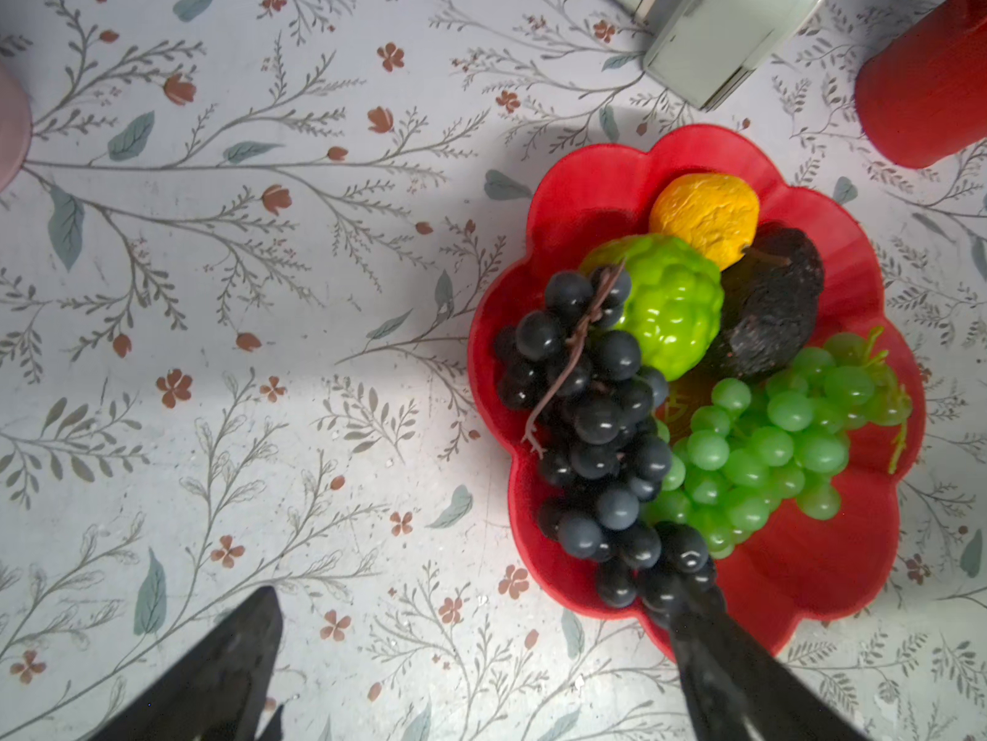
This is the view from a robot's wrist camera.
Tell me the gap between the fingertips and the red scalloped fruit bowl near 812,569. [centimetres] Round it. Number only.
23
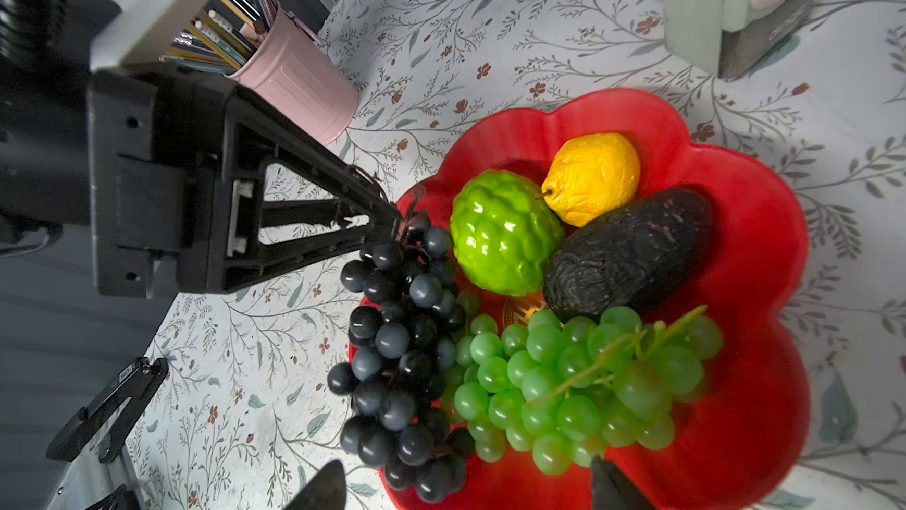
Tell me the gap between the fingertips and the fruit bowl near 733,452. [centimetres] Round it. Number only.
12
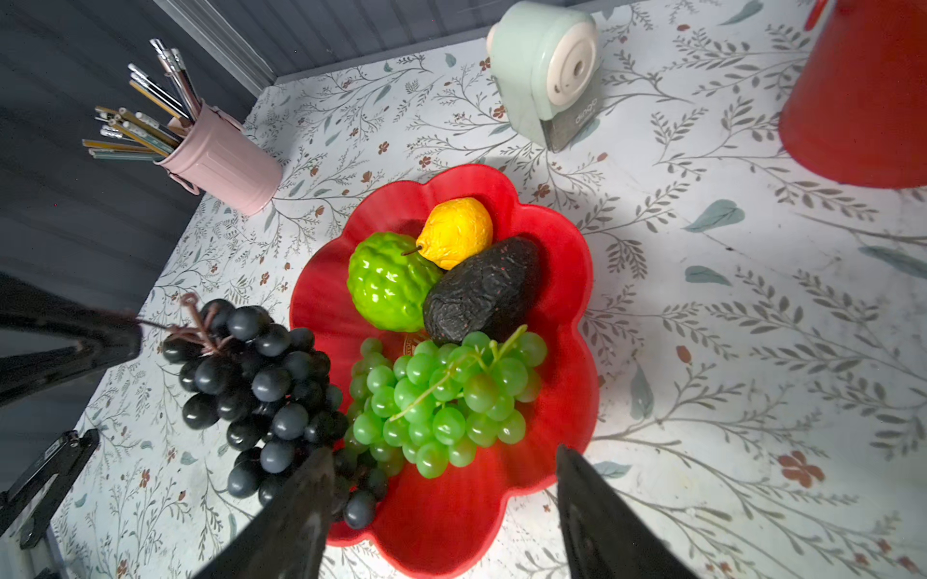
Tell me the gap between the fingertips and the small yellow fruit near 455,236. [centimetres] Round it. Number only.
15
